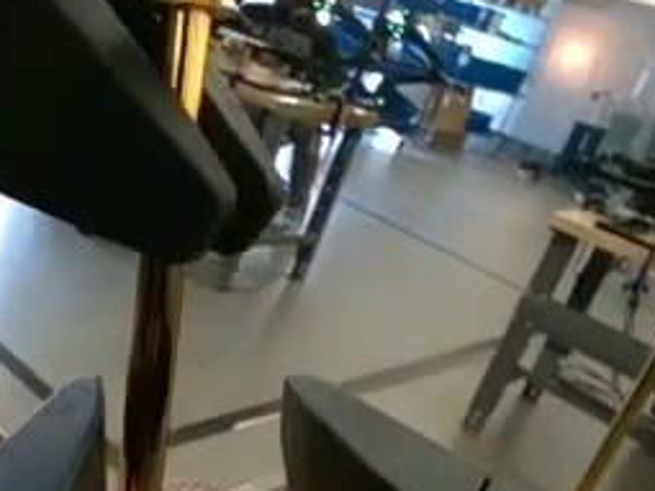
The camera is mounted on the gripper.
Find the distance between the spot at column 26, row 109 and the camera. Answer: 0.09 m.
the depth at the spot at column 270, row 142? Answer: 3.42 m.
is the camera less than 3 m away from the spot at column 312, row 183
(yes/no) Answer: No.
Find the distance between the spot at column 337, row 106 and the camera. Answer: 3.56 m.
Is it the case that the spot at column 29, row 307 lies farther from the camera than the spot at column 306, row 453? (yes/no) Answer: Yes.
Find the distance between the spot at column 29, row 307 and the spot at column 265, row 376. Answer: 0.85 m.
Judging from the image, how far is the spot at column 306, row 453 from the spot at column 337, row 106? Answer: 3.51 m.
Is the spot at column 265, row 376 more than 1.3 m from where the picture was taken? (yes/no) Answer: Yes.
